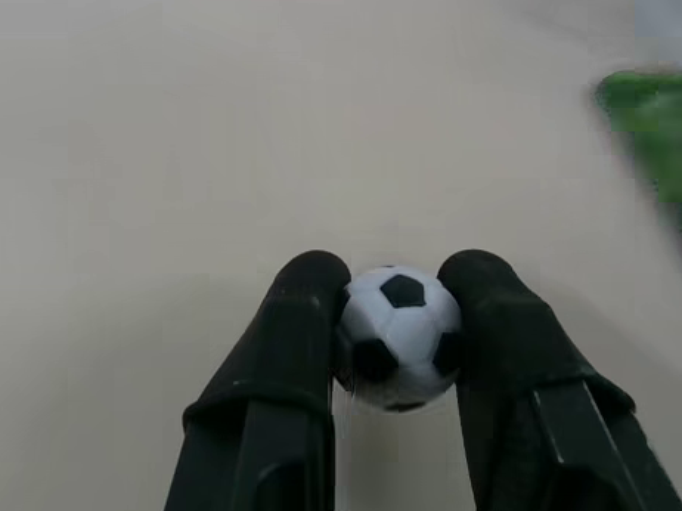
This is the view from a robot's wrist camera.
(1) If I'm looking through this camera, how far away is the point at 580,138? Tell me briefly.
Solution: Measured from the camera, the point at 580,138 is 16.0 centimeters away.
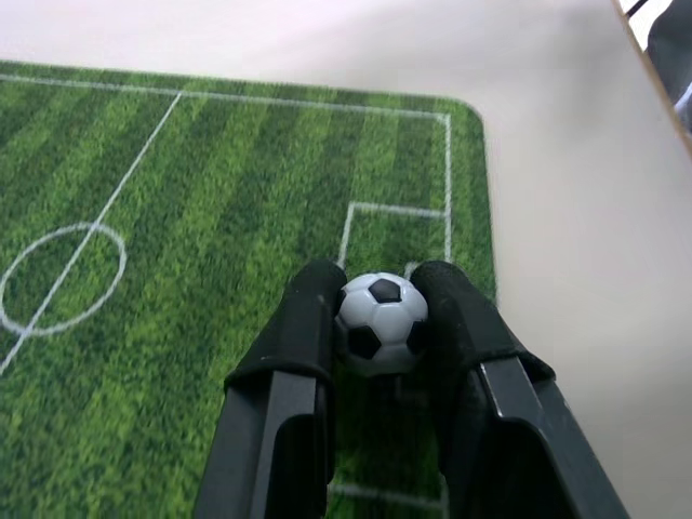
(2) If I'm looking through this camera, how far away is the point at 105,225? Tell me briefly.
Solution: Measured from the camera, the point at 105,225 is 13.8 centimeters away.
